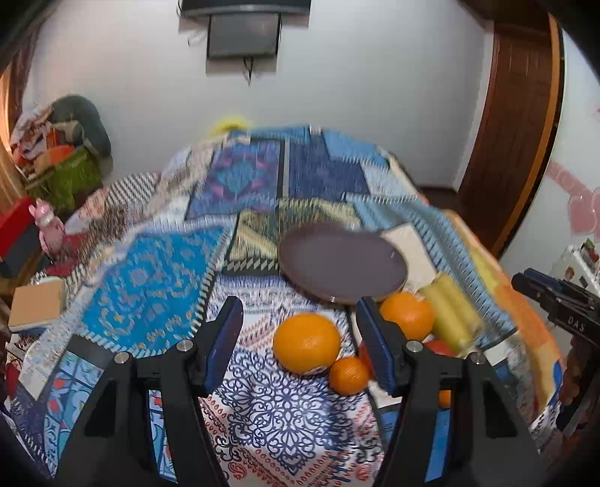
How far away does the plate seen at (x=341, y=264) sit from the point where this was shot, in metres? Answer in JSON.
Answer: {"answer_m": 0.334}
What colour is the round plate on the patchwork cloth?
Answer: Dark brown.
How far is point (x=350, y=301) from me, looking through this camera, in metres? Answer in JSON.
Answer: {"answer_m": 0.255}
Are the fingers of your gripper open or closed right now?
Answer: My gripper is open.
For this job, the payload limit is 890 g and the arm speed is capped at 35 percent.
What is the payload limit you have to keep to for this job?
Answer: The payload limit is 890 g.
Which of these two is further from the camera: the oranges seen at (x=306, y=344), the quilt seen at (x=158, y=285)? Answer in JSON.
Answer: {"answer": "quilt"}
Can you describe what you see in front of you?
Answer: I see a surface covered with a patterned patchwork cloth, with a round plate and several orange fruits on it. A pile of assorted items sits at the left, and there is a door at the right. A screen-like panel is mounted on the back wall.
